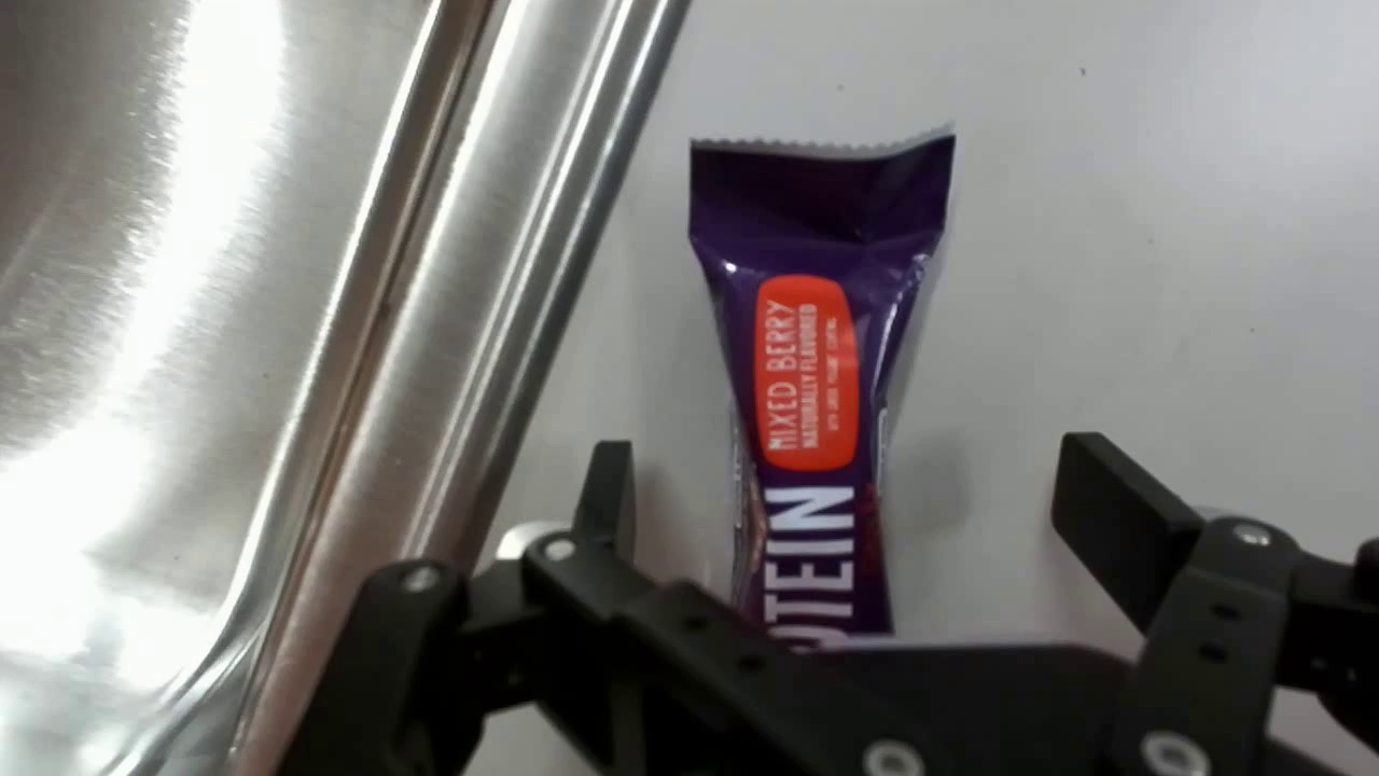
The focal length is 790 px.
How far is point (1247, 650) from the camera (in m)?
0.083
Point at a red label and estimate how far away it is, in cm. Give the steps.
Pixel: (806, 343)
Edge pixels: (804, 275), (809, 470)
Size in pixels = √((809 - 804)² + (470 - 275)²) = 195 px
Actual size ≈ 3.6 cm
Depth = focal length × actual size / size in pixels = 790 × 3.6 / 195 = 14.6 cm
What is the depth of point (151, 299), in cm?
16.8
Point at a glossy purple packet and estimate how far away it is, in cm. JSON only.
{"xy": [816, 219], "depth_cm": 14.6}
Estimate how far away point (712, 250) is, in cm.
14.8
